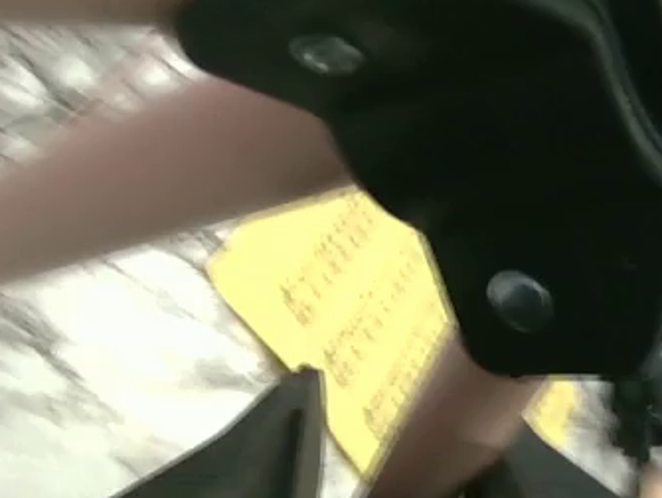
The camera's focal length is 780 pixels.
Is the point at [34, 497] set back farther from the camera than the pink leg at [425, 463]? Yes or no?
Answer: yes
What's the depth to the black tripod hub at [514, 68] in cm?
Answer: 5.6
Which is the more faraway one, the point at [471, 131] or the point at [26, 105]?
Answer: point at [26, 105]
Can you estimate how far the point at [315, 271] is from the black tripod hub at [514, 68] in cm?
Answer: 34.1
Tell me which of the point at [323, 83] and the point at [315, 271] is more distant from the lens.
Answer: point at [315, 271]
